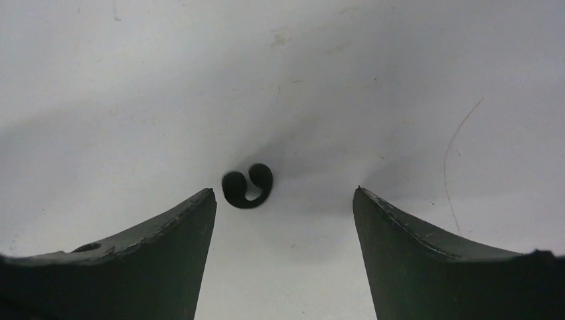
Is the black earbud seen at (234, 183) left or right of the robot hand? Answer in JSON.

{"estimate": "left"}

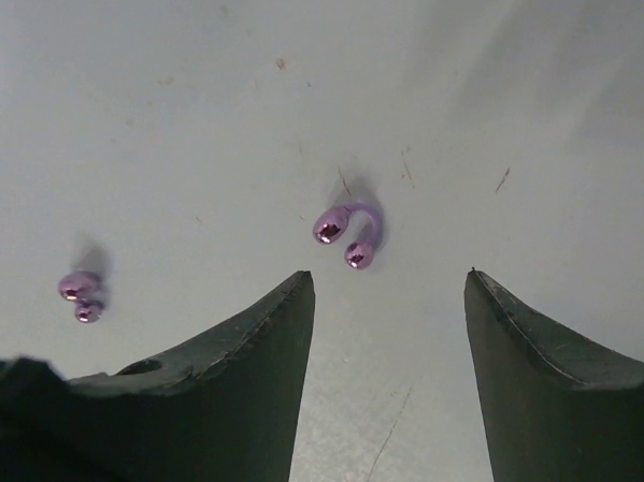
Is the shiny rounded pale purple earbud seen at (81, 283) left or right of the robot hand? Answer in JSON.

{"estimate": "left"}

